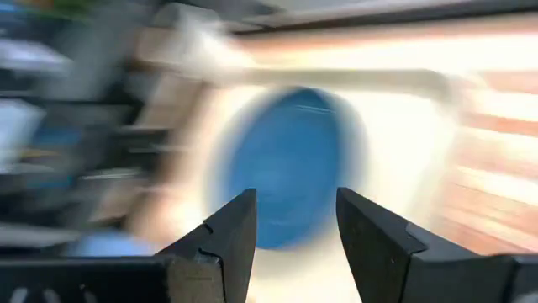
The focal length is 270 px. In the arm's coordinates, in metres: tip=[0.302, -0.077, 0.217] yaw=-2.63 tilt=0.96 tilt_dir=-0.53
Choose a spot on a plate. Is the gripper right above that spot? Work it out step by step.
Plate: at (289, 176)
Going straight down, the gripper lands at: (415, 245)
Offset right in the image: about -0.140 m
Offset up in the image: about 0.099 m
Image right, in the arm's axes = (cos(yaw), sin(yaw)) = (cos(-2.63), sin(-2.63)) = (-0.872, -0.490)
Image up, in the arm's axes = (-sin(yaw), cos(yaw)) = (0.490, -0.872)
Move = offset right * image right + offset up * image up = -0.140 * (-0.872, -0.490) + 0.099 * (0.490, -0.872) = (0.171, -0.018) m
Goal = tip + move = (0.302, -0.077) + (0.171, -0.018) = (0.473, -0.095) m
Distance to move = sqrt(0.171^2 + (-0.018)^2) = 0.172 m
Lined up (within 0.02 m)? 0.172 >= 0.02, so no
